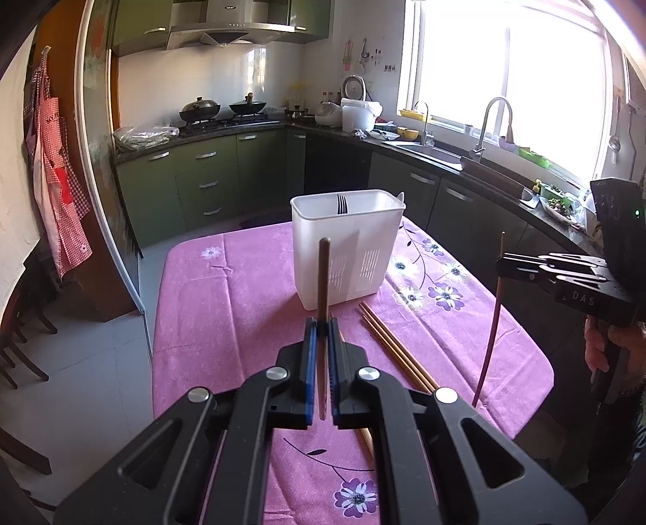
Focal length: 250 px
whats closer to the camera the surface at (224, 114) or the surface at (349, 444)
surface at (349, 444)
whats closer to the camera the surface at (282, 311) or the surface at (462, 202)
surface at (282, 311)
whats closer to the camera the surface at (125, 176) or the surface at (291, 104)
surface at (125, 176)
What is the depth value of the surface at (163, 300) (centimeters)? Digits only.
35.8
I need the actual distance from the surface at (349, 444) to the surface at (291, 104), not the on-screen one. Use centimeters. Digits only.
244.5
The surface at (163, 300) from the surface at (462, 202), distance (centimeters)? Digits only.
100.5
